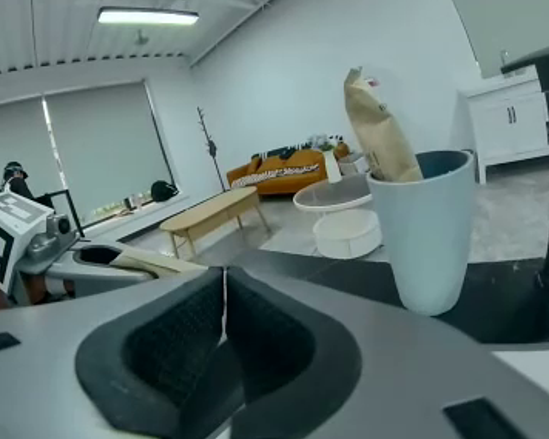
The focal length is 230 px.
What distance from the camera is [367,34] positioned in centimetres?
204.4

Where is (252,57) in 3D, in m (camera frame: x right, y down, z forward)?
(-0.257, -2.408, 2.954)

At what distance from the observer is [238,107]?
11.629ft

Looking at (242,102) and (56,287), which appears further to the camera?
(242,102)

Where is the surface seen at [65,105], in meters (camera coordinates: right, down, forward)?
(-3.136, -1.565, 2.351)

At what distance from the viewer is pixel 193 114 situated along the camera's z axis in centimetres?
388.4

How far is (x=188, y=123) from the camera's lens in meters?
3.844

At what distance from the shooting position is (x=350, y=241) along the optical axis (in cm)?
147.6

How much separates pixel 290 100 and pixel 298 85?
249 mm

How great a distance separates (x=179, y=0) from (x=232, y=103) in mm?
1890

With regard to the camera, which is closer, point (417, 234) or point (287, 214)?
point (417, 234)

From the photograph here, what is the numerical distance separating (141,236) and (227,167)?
2047 mm

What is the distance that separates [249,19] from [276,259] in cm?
374.7

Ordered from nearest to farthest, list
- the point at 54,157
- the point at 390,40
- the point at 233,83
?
the point at 390,40 → the point at 54,157 → the point at 233,83

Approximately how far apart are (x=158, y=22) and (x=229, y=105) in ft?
6.523

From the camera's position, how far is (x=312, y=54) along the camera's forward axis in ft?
8.161

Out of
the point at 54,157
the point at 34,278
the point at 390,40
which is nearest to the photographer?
the point at 34,278

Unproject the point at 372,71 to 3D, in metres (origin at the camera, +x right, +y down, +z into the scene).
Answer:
(1.173, -1.564, 2.244)

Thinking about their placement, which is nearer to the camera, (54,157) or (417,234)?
(417,234)

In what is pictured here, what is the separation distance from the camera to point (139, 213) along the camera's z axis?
3.395 metres

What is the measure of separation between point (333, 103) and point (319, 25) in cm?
100.7

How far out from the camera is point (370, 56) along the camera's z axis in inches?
85.07

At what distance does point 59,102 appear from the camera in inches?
89.20
